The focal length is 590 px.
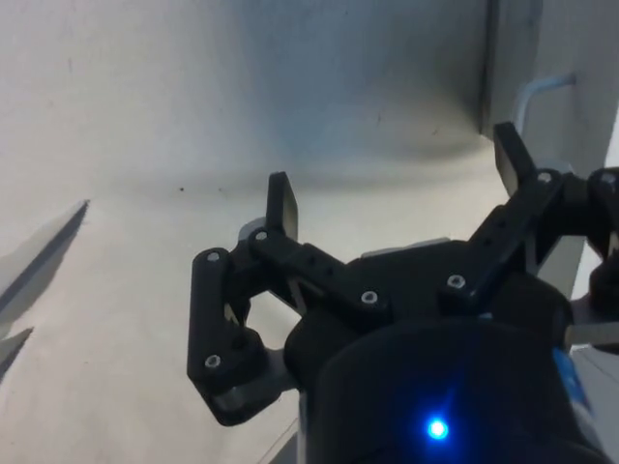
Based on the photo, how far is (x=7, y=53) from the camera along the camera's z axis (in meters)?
0.361

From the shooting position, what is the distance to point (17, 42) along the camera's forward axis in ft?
1.184

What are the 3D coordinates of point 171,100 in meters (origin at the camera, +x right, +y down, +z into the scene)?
(-0.102, -0.103, 0.429)

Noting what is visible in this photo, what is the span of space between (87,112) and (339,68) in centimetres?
20.3

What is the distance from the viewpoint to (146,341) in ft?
1.781

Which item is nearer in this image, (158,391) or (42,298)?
(42,298)

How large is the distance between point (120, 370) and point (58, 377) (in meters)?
0.054

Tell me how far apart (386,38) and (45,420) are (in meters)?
0.449

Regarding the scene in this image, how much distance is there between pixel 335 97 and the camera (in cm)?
50.1

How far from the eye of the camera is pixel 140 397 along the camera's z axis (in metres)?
0.578

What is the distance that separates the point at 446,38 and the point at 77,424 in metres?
0.490

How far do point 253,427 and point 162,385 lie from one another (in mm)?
163

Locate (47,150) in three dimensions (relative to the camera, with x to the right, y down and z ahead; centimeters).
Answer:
(-18.0, -6.3, 40.5)

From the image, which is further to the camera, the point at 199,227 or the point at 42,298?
the point at 199,227

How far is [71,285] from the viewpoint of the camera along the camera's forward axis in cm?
47.0

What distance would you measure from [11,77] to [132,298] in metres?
0.207

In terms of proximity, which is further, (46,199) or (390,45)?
(390,45)

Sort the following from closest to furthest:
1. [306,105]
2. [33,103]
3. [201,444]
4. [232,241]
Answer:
[33,103]
[306,105]
[232,241]
[201,444]

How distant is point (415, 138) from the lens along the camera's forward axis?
575 millimetres

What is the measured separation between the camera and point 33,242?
1.427 feet

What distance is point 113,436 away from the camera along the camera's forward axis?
58.8cm

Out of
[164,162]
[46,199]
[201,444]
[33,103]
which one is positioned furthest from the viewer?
[201,444]

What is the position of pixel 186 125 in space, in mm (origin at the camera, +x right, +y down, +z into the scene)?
(-95, -88, 445)
